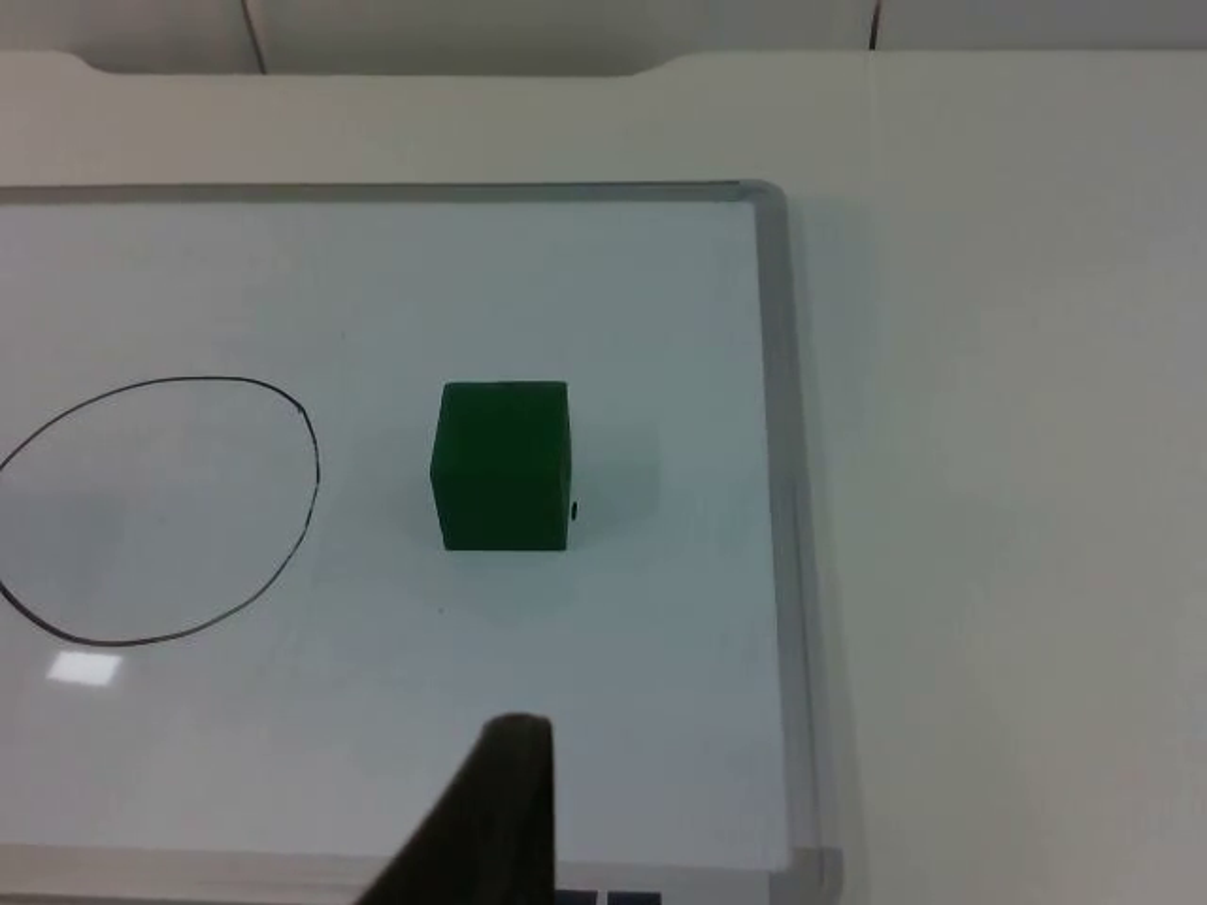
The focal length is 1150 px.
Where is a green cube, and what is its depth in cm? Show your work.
Pixel: (500, 453)
Opposite edges: (500, 383), (500, 549)
Apparent size = 549 - 383 = 166 px
True size ≈ 6.6 cm
Distance from the camera = focal length * true size / apparent size = 1150 * 6.6 / 166 = 45.7 cm
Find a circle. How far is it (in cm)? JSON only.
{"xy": [157, 504], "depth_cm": 48.8}
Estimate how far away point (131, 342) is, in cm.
55.5
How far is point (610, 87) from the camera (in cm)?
68.3
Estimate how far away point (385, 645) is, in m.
0.43
